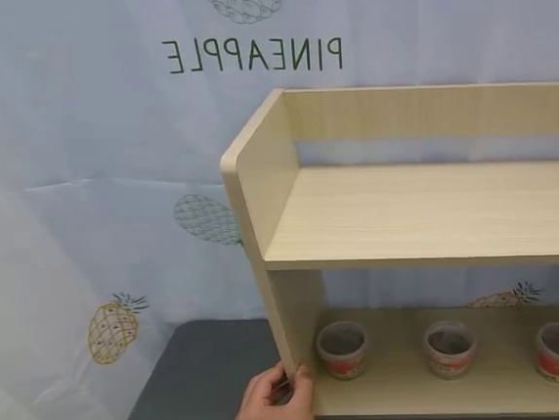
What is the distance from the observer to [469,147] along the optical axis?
1.656 ft

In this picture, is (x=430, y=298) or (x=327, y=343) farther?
(x=430, y=298)

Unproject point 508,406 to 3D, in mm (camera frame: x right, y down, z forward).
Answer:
(286, 279, 509)

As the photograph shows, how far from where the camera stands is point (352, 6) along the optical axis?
1.499 ft

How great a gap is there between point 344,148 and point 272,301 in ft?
0.739

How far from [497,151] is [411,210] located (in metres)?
0.168

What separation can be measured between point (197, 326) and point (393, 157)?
45.0cm

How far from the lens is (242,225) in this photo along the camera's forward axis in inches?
15.00

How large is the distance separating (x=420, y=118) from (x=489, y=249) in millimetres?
208

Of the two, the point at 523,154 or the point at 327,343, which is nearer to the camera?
the point at 523,154

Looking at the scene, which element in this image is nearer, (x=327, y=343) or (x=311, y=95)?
(x=311, y=95)

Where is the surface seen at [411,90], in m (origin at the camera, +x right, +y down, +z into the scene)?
(0.142, -0.144, 0.480)

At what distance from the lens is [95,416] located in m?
0.719

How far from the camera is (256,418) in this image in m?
0.468

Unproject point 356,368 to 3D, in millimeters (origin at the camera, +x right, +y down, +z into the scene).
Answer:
(99, 232, 576)

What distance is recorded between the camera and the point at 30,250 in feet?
2.243

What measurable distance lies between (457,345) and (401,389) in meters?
0.102

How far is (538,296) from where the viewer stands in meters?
0.624

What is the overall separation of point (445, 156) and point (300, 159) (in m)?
0.177

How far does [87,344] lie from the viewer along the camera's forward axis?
73.4 cm

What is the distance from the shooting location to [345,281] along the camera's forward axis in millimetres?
682
